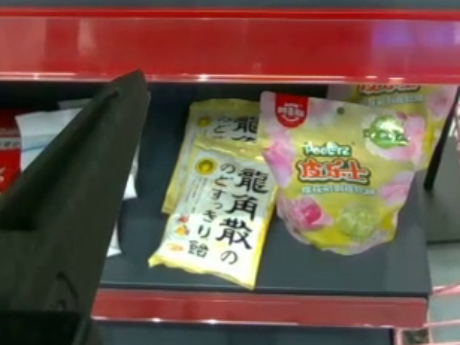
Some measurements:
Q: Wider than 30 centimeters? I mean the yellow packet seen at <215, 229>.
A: nope
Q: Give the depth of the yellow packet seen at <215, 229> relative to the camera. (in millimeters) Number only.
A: 592
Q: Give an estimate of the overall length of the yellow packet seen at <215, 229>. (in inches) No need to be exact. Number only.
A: 7
